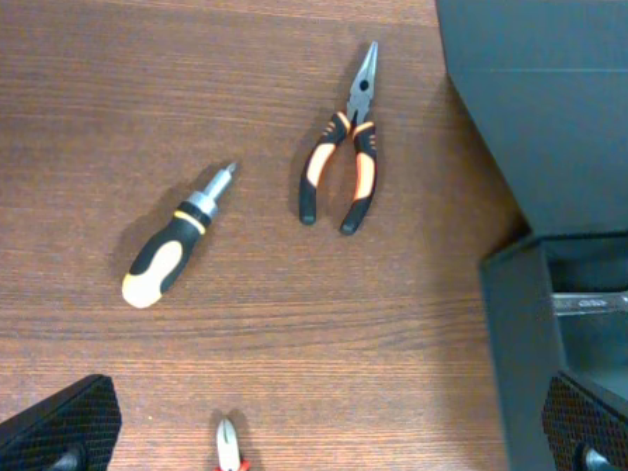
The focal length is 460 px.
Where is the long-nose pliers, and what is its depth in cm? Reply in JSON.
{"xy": [350, 123], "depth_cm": 35.0}
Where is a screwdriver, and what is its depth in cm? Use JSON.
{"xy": [159, 263], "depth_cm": 29.0}
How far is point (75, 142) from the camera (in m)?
0.34
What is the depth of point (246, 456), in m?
0.30
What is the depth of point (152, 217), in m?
0.33
